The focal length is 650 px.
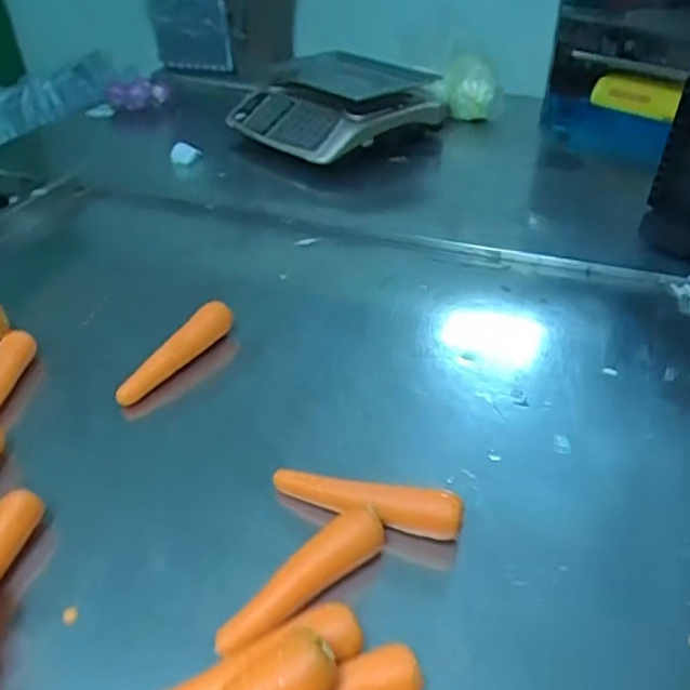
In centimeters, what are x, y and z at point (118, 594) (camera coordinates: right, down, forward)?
(-19.9, 21.9, 57.5)

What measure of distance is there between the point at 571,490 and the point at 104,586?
0.446 meters

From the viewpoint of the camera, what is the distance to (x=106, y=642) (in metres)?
0.542

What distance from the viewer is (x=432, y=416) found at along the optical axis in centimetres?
74.4

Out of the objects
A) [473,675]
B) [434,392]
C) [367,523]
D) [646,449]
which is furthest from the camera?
[434,392]

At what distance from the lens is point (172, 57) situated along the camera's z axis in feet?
6.572

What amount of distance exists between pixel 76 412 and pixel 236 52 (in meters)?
1.470

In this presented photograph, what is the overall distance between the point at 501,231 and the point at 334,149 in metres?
0.437

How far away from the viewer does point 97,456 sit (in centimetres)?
69.3

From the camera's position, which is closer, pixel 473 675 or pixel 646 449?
pixel 473 675

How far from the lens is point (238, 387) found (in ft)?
2.595

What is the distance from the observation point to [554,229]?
1.223 metres

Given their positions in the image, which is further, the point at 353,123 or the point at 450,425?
the point at 353,123

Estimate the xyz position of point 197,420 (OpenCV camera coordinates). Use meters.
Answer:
(-0.166, 0.085, 0.737)

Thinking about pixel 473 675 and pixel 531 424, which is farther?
pixel 531 424

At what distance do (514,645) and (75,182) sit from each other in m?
1.175

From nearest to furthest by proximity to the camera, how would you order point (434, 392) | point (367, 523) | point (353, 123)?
1. point (367, 523)
2. point (434, 392)
3. point (353, 123)

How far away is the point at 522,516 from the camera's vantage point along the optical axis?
2.028 ft

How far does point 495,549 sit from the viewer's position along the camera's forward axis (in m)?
0.593

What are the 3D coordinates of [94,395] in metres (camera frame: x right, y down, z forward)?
(-0.298, 0.060, 0.777)

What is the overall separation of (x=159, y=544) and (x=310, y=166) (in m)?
0.880

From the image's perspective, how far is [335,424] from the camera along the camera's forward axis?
73.5 cm

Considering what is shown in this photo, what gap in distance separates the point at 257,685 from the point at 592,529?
0.346 metres
